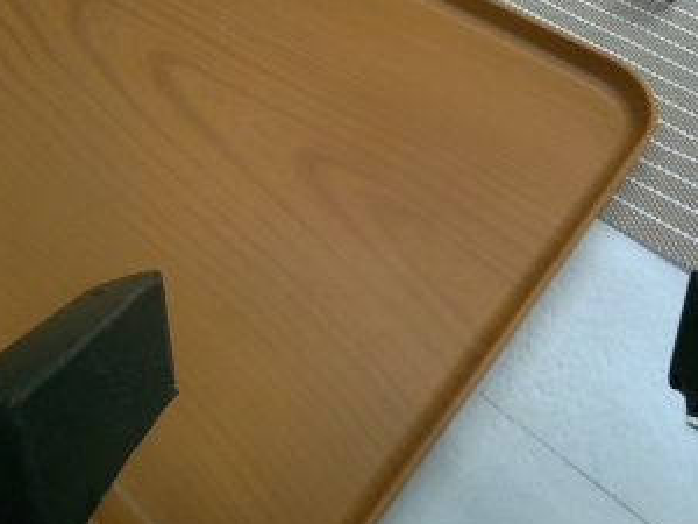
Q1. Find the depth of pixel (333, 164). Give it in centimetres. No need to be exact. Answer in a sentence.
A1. The z-distance from the camera to pixel (333, 164) is 22 centimetres.

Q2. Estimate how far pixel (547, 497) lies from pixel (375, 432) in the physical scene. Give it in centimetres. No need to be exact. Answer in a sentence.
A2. The Euclidean distance from pixel (375, 432) to pixel (547, 497) measures 6 centimetres.

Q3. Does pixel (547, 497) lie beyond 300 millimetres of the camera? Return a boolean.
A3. False

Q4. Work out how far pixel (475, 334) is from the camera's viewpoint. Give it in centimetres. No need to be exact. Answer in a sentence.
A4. The camera is separated from pixel (475, 334) by 18 centimetres.

